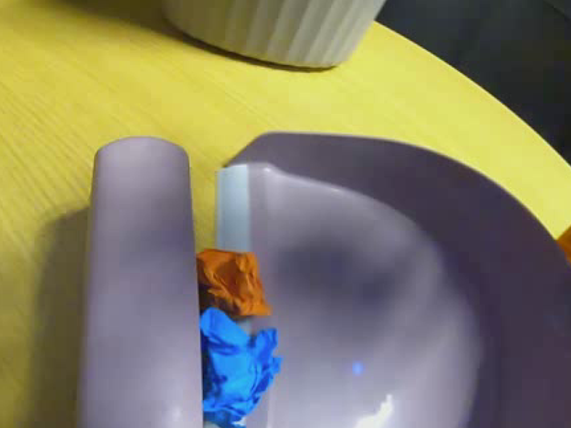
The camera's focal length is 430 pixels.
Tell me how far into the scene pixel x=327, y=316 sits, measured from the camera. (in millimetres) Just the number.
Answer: 198
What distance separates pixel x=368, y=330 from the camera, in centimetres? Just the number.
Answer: 20.3
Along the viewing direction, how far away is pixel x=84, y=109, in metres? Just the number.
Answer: 0.247
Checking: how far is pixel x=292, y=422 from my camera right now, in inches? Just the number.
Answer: 6.3
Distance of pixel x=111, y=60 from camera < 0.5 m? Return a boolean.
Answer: True
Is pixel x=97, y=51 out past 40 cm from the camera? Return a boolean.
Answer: False
